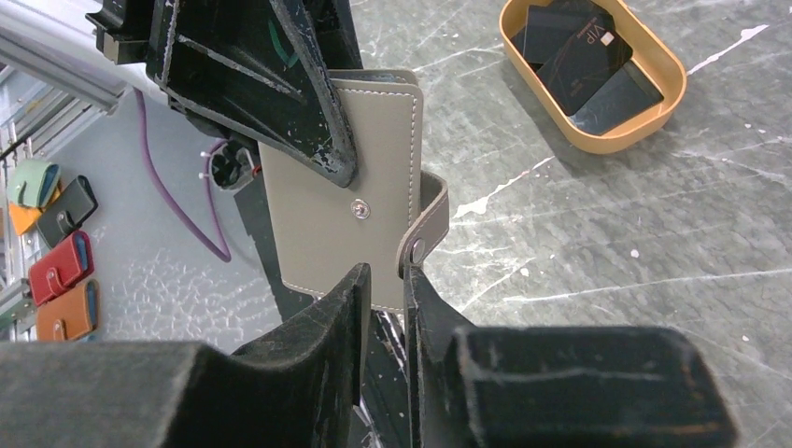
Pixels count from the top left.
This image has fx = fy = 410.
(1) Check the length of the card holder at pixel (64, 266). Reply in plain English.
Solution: It's about 109 mm long.
